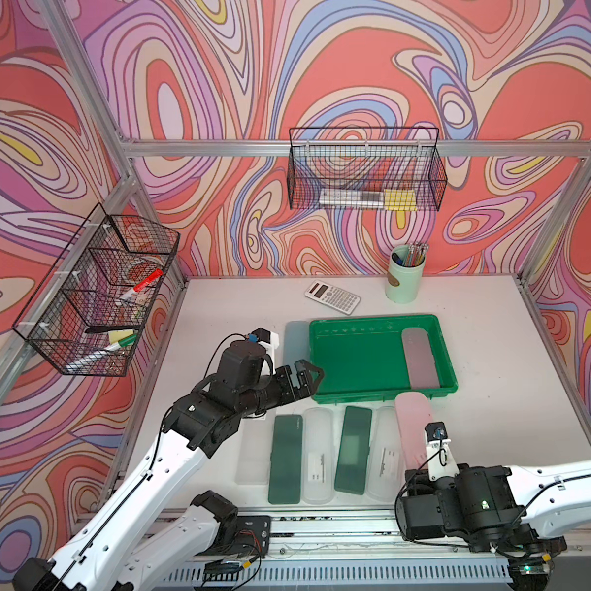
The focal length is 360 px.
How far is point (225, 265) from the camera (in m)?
1.237
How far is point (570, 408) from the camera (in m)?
0.935
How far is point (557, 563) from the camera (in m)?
0.718
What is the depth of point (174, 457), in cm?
46.1
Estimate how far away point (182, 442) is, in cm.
47.5
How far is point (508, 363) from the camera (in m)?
1.024
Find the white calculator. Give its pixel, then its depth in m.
(332, 297), 1.158 m
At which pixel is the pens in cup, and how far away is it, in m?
(414, 256), 1.071 m
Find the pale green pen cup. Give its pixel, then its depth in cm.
(404, 283), 109.8 cm
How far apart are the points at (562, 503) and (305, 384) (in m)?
0.398
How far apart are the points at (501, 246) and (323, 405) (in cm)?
77.3
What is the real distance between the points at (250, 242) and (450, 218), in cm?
63.4
